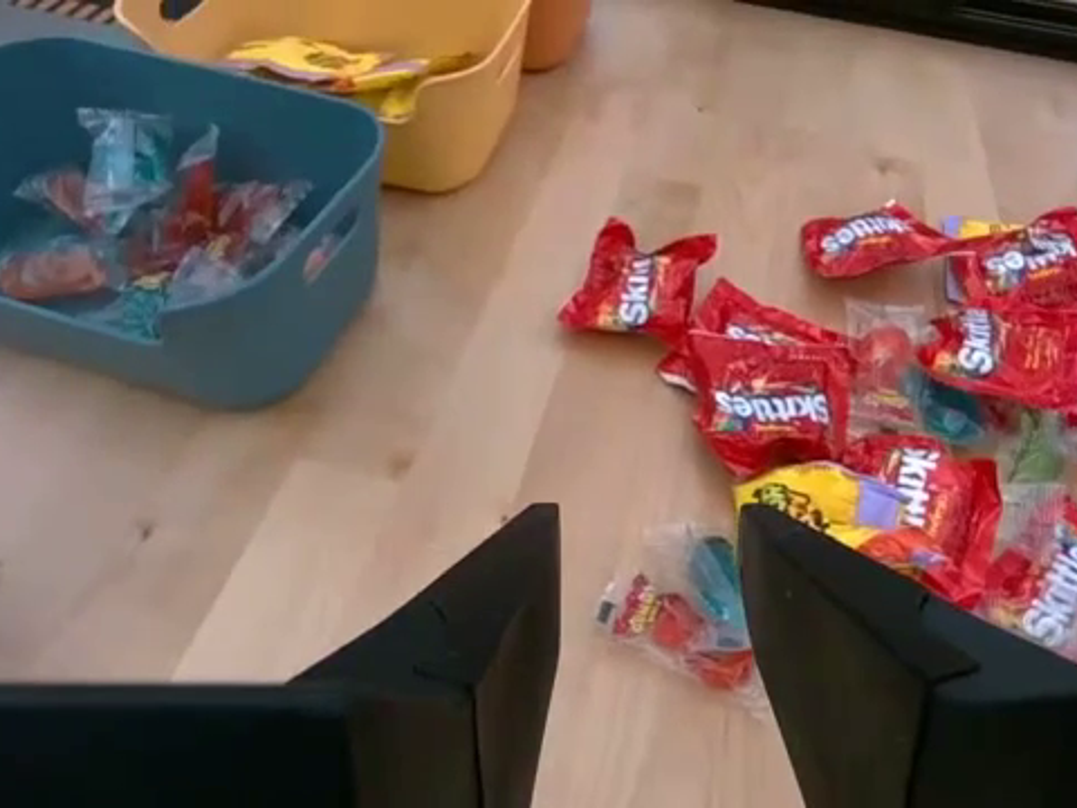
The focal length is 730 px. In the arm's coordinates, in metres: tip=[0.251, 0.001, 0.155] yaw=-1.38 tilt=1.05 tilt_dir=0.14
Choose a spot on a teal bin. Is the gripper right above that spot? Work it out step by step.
Teal bin: pixel (243, 344)
Going straight down, the gripper lands at: (584, 797)
Offset right in the image ≈ -0.137 m
Offset up in the image ≈ 0.143 m
Image right, in the arm's axes = (cos(yaw), sin(yaw)) = (cos(-1.38), sin(-1.38)) = (0.190, -0.982)
Image up, in the arm's axes = (-sin(yaw), cos(yaw)) = (0.982, 0.190)
Move = offset right × image right + offset up × image up = -0.137 × (0.190, -0.982) + 0.143 × (0.982, 0.190) = (0.114, 0.162) m
Target = tip + move = (0.251, 0.001) + (0.114, 0.162) = (0.365, 0.163) m
Distance to move = √(0.114² + 0.162²) = 0.198 m
Lined up (within 0.02 m)? 0.198 ≥ 0.02, so no
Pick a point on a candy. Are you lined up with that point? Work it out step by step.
Candy: pixel (772, 414)
Going straight down, the gripper lands at: (584, 797)
Offset right in the image ≈ 0.078 m
Offset up in the image ≈ 0.148 m
Image right, in the arm's axes = (cos(yaw), sin(yaw)) = (cos(-1.38), sin(-1.38)) = (0.190, -0.982)
Image up, in the arm's axes = (-sin(yaw), cos(yaw)) = (0.982, 0.190)
Move = offset right × image right + offset up × image up = 0.078 × (0.190, -0.982) + 0.148 × (0.982, 0.190) = (0.160, -0.048) m
Target = tip + move = (0.251, 0.001) + (0.160, -0.048) = (0.411, -0.047) m
Distance to move = √(0.160² + (-0.048)²) = 0.167 m
Lined up (within 0.02 m)? 0.167 ≥ 0.02, so no
